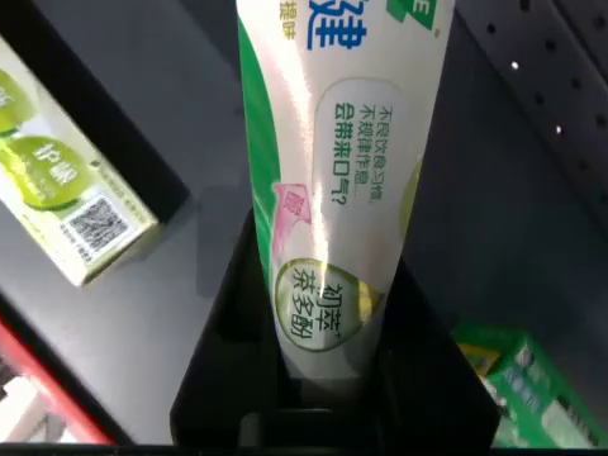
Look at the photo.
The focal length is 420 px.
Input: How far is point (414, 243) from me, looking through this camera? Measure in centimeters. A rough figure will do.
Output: Estimated at 26 centimeters.
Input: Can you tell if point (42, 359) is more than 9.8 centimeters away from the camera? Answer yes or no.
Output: yes
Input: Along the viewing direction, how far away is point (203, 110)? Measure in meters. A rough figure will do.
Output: Around 0.23 meters.
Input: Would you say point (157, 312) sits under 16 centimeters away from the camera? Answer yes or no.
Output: no
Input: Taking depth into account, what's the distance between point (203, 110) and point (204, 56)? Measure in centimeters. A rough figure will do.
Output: Just about 3 centimeters.
